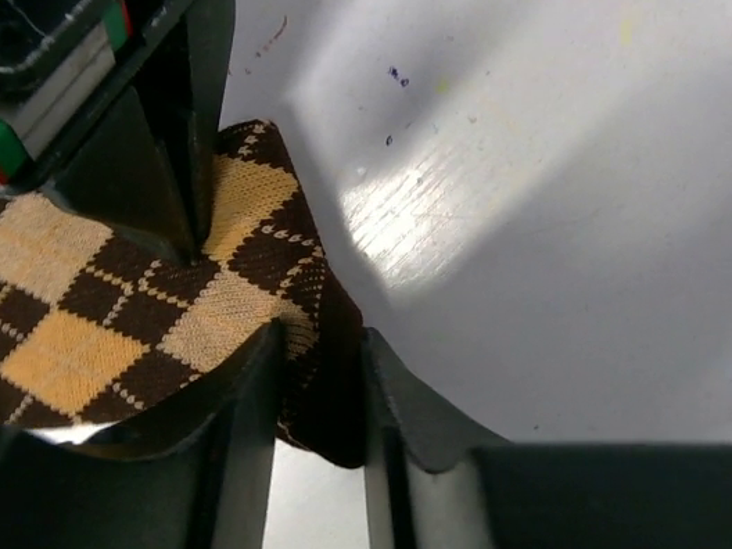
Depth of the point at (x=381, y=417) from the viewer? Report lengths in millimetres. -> 87 millimetres
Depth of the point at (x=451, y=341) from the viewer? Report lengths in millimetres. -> 147 millimetres
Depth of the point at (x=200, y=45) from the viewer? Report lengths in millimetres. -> 98 millimetres
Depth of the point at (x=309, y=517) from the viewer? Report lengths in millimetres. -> 172 millimetres
